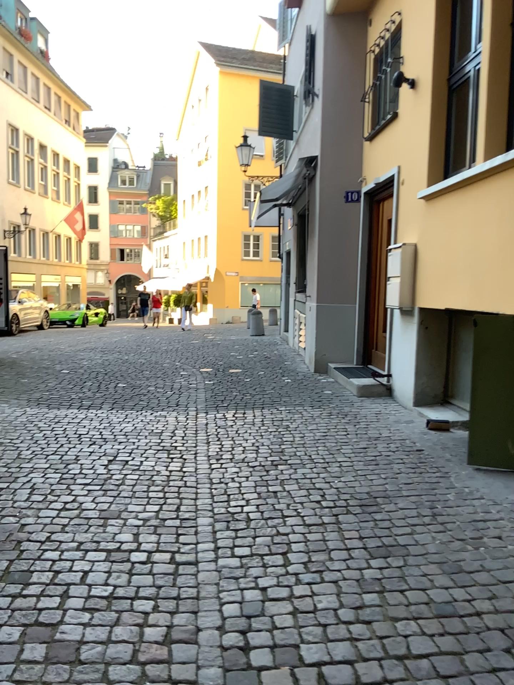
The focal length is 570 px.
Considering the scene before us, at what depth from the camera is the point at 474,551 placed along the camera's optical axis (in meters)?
2.68

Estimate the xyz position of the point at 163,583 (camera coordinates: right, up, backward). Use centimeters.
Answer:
(-39, -105, -241)

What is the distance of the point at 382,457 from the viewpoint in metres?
4.14

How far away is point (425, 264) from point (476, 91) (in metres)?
1.40

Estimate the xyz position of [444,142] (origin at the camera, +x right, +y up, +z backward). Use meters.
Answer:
(1.52, 1.56, -4.58)

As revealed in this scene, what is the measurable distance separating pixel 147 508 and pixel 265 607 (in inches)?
45.8

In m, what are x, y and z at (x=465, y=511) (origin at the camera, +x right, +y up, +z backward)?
(1.16, -0.98, -3.15)

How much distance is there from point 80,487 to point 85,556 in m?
0.91

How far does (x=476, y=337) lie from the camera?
3877 millimetres

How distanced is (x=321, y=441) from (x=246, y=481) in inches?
42.9

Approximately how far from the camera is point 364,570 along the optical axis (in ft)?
8.27

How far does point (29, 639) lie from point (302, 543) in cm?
130

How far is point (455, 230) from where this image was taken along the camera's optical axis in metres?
4.52

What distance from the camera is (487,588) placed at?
2359 mm

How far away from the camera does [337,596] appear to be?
231 cm

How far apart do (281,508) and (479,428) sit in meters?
1.55

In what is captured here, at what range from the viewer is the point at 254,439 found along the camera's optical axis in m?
4.73

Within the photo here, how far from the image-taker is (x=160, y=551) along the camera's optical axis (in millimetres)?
2701

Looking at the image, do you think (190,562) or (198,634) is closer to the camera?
(198,634)
